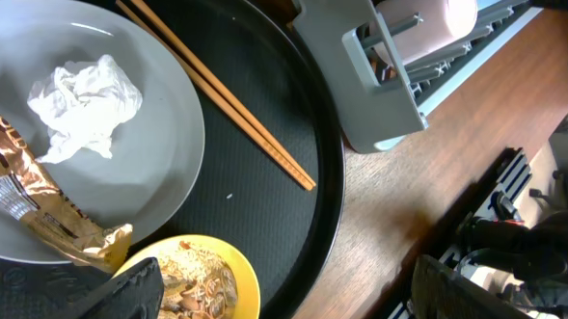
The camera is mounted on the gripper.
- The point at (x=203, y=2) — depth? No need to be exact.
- 29 cm.
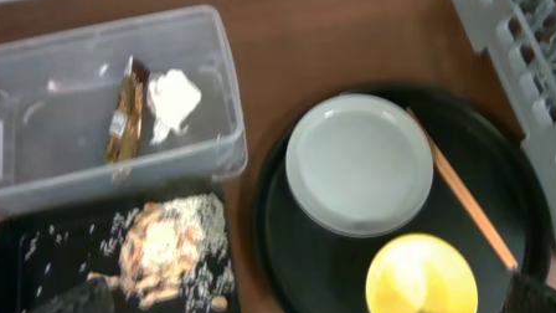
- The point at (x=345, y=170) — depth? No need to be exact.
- 53 cm.
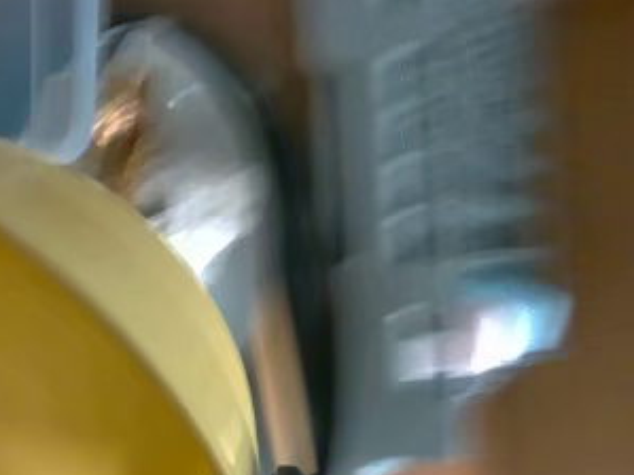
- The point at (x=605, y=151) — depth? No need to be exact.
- 93 cm.
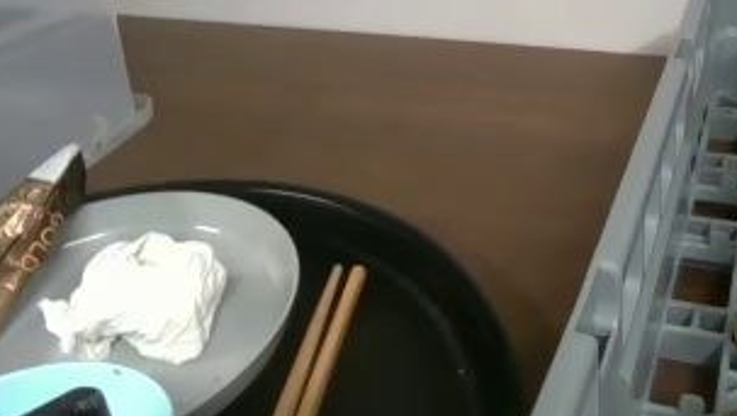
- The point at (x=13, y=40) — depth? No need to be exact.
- 48 cm.
